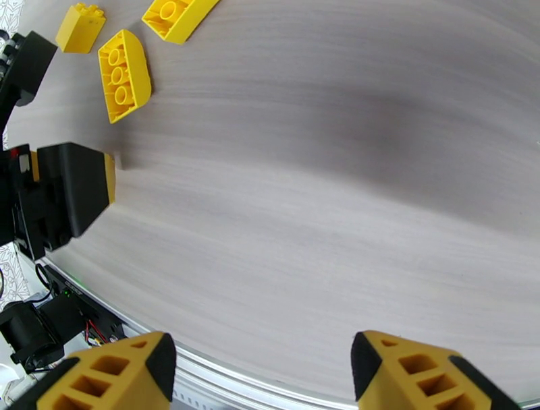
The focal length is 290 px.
Ignoring sideways offset, the studded yellow cube @ (79, 29) is ahead of the fingertips along the gripper's pointing direction by fifteen centimetres.
To face the studded yellow cube @ (79, 29) head-on, the hand should translate sixteen centimetres to the left and fifteen centimetres up.
